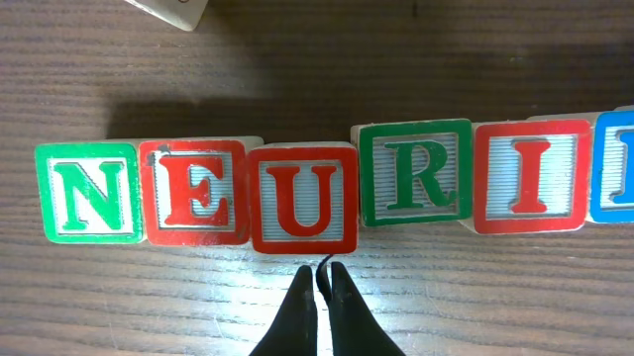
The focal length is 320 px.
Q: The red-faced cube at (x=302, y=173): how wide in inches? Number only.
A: 1.2
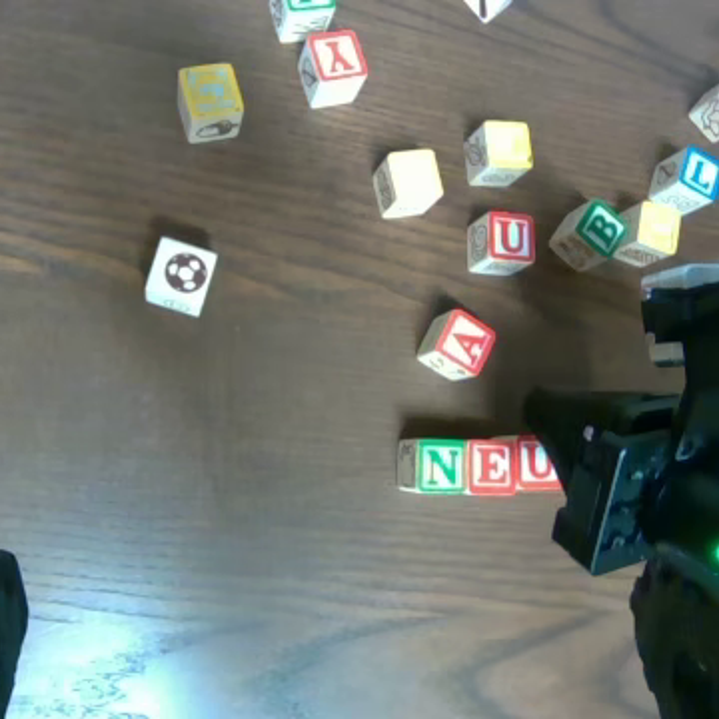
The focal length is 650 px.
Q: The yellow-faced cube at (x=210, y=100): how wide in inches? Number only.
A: 1.3
